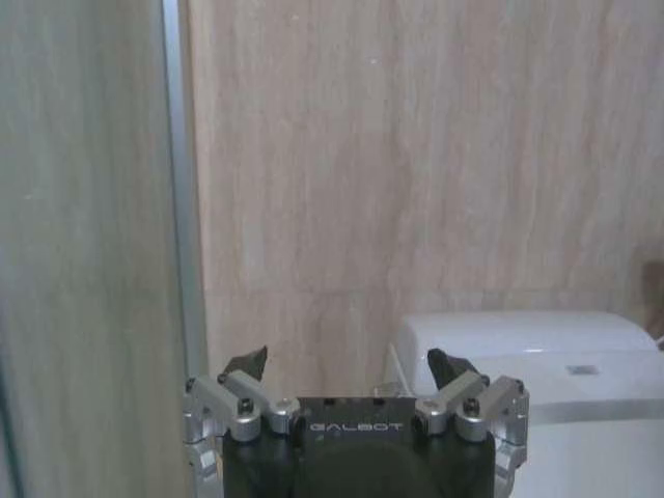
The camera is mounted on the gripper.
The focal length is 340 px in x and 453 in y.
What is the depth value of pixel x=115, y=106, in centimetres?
Roughly 54.6 centimetres.
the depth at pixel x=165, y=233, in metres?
It's about 0.584 metres away.
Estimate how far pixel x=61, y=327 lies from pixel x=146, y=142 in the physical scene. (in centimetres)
I'd say 30.1 centimetres.
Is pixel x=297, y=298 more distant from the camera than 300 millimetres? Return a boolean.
True
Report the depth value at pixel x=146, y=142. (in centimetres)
56.0 centimetres or so.
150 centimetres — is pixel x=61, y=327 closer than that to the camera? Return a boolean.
True
